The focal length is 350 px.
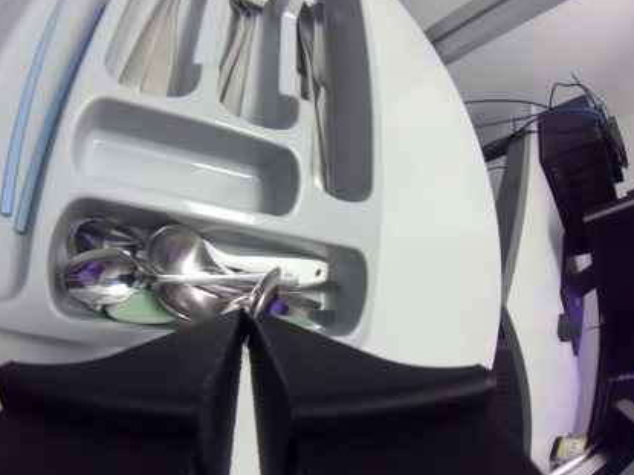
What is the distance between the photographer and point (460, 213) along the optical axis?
402 mm

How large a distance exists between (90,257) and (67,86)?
0.117m

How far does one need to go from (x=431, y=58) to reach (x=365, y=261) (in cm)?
39.2

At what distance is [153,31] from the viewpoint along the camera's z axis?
0.634ft

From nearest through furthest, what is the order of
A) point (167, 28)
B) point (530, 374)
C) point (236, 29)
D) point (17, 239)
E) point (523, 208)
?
point (17, 239) → point (167, 28) → point (236, 29) → point (530, 374) → point (523, 208)

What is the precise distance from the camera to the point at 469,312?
1.255 feet

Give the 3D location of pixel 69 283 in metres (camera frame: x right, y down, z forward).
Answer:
(-0.108, 0.022, 0.125)

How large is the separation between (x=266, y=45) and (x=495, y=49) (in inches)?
32.90

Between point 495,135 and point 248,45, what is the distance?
43.49 inches

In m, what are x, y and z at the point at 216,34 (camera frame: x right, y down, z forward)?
(-0.065, -0.143, 0.206)

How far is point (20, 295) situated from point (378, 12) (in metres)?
0.488

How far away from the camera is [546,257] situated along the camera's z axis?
2.142 feet

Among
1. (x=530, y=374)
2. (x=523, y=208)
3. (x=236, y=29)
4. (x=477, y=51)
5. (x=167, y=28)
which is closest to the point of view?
(x=167, y=28)

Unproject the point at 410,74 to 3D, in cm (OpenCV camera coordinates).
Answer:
(12.7, -20.4, 39.9)

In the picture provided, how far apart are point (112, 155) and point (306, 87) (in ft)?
0.542

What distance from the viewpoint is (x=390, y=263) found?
0.303 meters

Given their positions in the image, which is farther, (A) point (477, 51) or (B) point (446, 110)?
(A) point (477, 51)

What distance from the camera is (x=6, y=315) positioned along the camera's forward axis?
103 mm

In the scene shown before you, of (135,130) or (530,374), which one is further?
(530,374)

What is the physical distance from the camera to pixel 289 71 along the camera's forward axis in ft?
0.782

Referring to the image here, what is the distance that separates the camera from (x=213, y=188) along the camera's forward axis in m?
0.200

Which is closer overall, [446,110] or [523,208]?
[446,110]

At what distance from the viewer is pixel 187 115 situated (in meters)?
0.161
